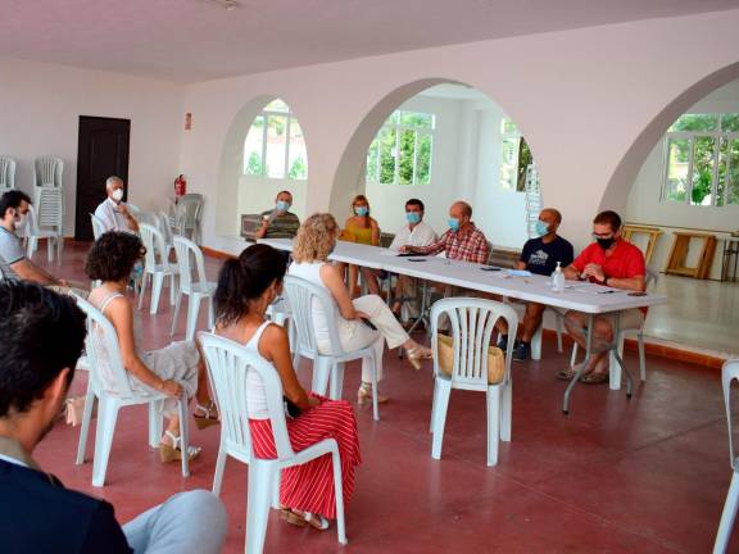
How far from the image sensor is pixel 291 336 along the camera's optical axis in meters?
5.54

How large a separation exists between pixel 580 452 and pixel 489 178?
1270 centimetres

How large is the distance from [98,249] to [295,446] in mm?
1226

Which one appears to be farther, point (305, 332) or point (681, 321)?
point (681, 321)

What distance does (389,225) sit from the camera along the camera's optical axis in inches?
636

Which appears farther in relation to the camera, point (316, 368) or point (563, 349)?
point (563, 349)

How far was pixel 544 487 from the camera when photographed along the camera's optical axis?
12.2 feet

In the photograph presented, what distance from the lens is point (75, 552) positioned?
1.17m

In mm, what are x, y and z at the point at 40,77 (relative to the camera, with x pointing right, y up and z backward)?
(-4888, 2964, -11798)

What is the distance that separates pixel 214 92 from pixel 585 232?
7.26 meters

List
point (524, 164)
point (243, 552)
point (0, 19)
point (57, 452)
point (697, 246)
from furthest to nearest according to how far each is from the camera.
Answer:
1. point (524, 164)
2. point (697, 246)
3. point (0, 19)
4. point (57, 452)
5. point (243, 552)

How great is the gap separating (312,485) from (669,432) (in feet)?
8.31

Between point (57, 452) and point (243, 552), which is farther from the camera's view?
point (57, 452)

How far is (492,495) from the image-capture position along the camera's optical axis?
11.8 feet

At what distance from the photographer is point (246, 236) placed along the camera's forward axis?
1125 cm

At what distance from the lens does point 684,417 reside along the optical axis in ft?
16.5

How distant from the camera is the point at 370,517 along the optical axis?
3258mm

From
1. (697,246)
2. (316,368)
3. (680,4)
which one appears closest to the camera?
(316,368)

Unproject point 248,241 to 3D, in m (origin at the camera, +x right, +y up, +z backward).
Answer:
(-1.65, 0.48, -10.93)

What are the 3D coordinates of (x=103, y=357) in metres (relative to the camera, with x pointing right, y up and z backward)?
(-1.10, -0.33, -3.30)

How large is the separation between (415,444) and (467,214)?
3.06 m

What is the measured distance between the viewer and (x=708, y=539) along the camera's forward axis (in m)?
3.31

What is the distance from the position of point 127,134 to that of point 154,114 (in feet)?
1.82
